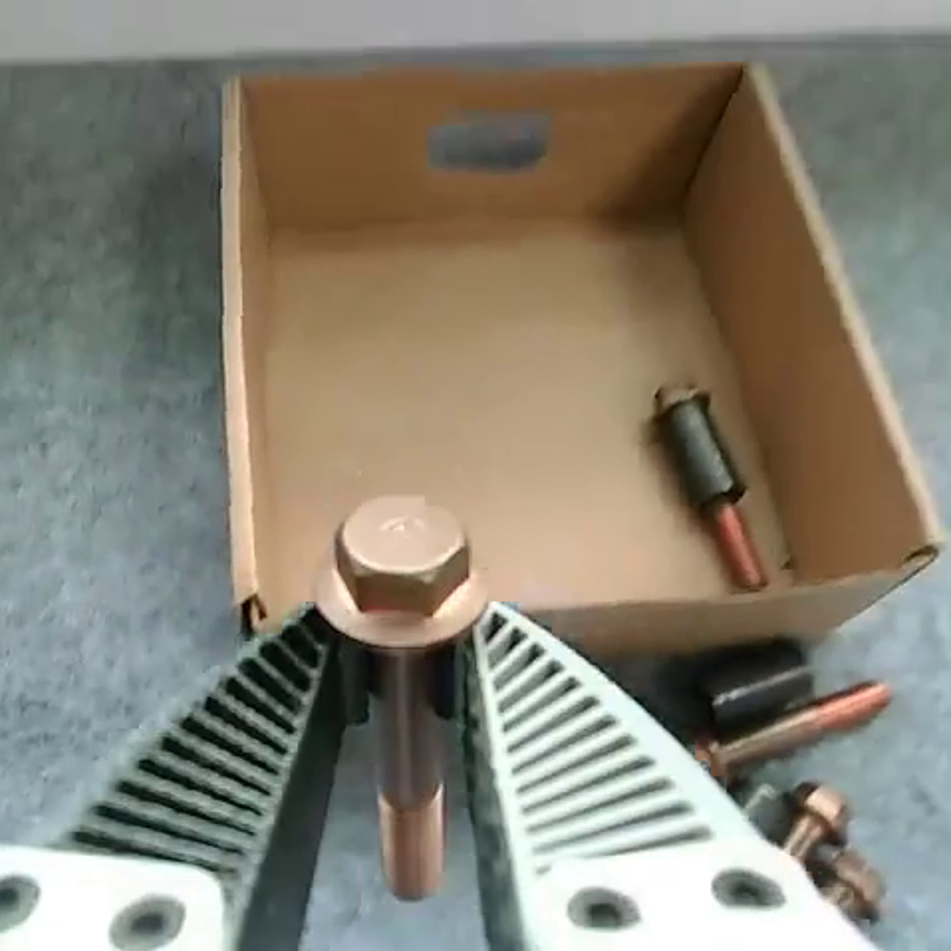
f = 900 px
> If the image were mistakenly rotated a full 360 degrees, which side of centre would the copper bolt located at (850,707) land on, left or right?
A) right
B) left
A
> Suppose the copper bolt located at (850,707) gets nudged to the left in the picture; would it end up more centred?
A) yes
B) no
A
